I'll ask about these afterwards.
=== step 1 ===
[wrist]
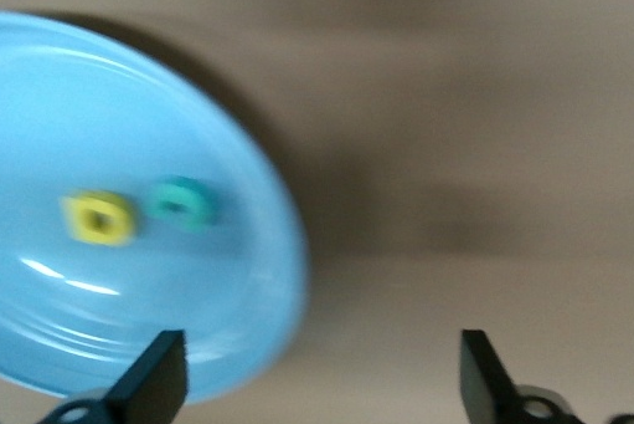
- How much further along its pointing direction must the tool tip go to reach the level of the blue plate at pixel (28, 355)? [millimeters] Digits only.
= 75
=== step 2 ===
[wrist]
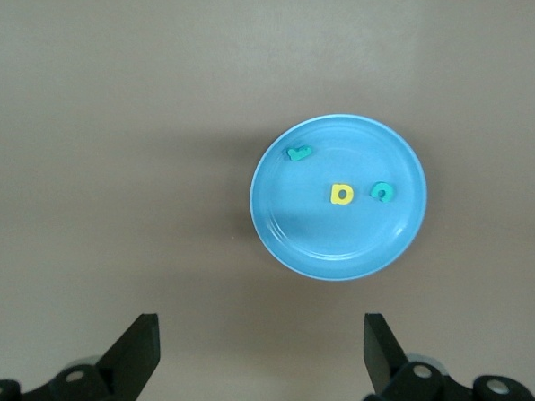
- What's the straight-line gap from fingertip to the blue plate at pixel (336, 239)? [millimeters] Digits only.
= 264
